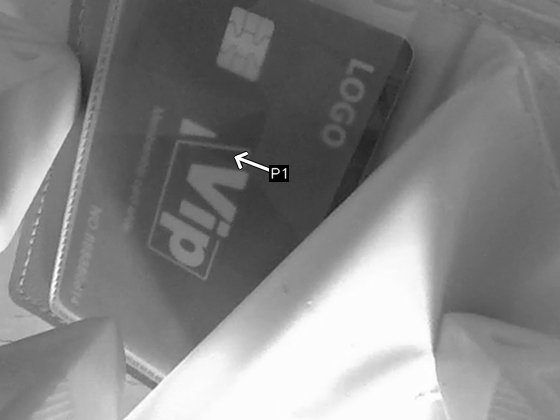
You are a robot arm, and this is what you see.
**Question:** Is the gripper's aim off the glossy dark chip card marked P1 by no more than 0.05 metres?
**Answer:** yes

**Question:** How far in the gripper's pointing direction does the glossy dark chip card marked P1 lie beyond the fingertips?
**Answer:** Around 0.019 metres forward.

